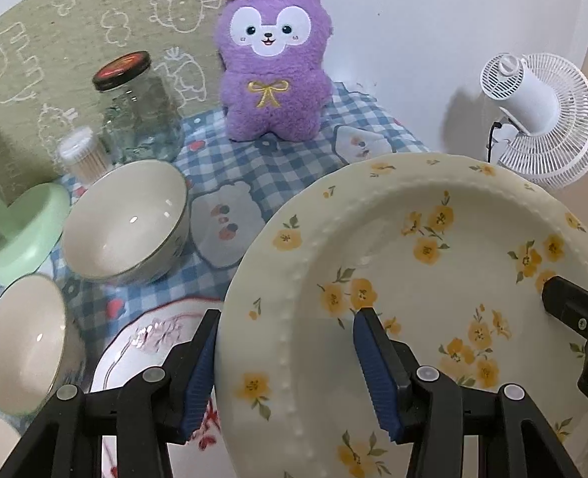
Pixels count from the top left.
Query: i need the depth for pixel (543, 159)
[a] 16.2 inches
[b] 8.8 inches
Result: a
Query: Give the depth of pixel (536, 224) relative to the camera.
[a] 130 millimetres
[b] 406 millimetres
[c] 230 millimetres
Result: a
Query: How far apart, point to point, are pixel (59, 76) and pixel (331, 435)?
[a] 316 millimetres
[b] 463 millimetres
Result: b
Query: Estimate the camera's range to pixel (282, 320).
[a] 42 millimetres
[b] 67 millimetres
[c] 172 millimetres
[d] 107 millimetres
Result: d
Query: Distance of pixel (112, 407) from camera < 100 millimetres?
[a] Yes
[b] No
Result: a
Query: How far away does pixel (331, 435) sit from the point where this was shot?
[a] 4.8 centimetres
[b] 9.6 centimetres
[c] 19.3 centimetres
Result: b
